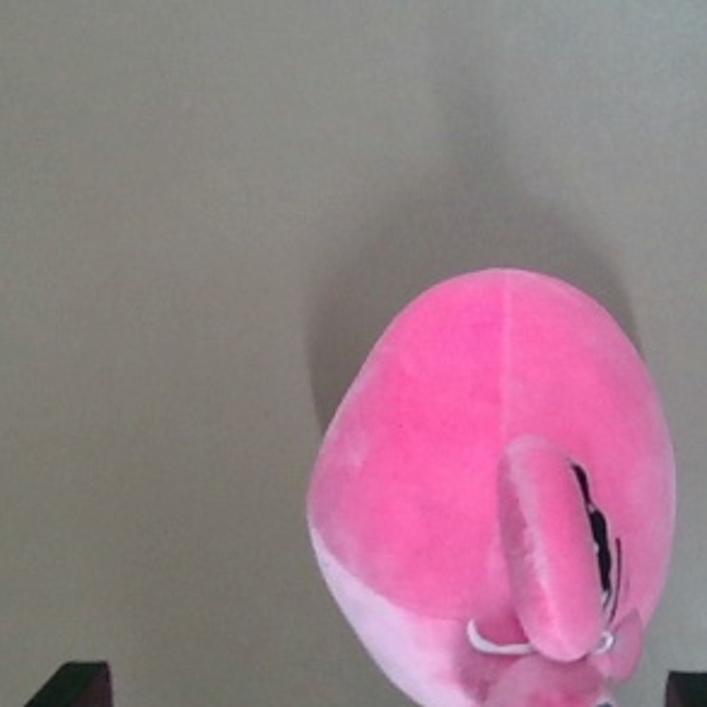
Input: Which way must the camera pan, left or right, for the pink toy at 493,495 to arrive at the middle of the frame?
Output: right
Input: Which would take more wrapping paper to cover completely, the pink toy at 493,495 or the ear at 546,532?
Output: the pink toy
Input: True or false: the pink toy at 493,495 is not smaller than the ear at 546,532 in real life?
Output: true
